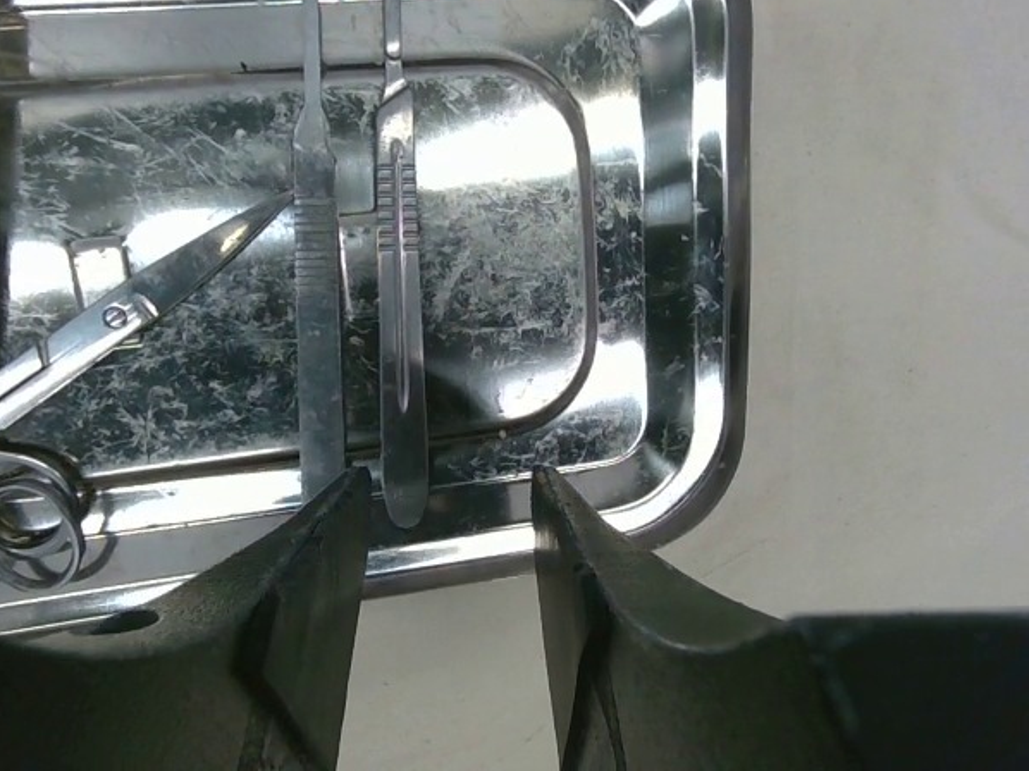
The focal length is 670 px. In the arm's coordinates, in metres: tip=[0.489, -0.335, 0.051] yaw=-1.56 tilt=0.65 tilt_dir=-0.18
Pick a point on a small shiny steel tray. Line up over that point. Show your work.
Small shiny steel tray: pixel (579, 73)
Going straight down, the gripper lands at: (441, 435)
Error right in the picture ~ 0.034 m
Error up in the picture ~ 0.091 m
Picture right, in the arm's axes = (cos(yaw), sin(yaw)) = (cos(-1.56), sin(-1.56)) = (0.011, -1.000)
Picture up, in the arm's axes = (-sin(yaw), cos(yaw)) = (1.000, 0.011)
Move = error right * picture right + error up * picture up = 0.034 * (0.011, -1.000) + 0.091 * (1.000, 0.011) = (0.091, -0.033) m
Target = tip + move = (0.489, -0.335) + (0.091, -0.033) = (0.580, -0.368) m
Distance to move = sqrt(0.091**2 + (-0.033)**2) = 0.097 m
Lined up already (within 0.02 m)? 0.097 >= 0.02, so no
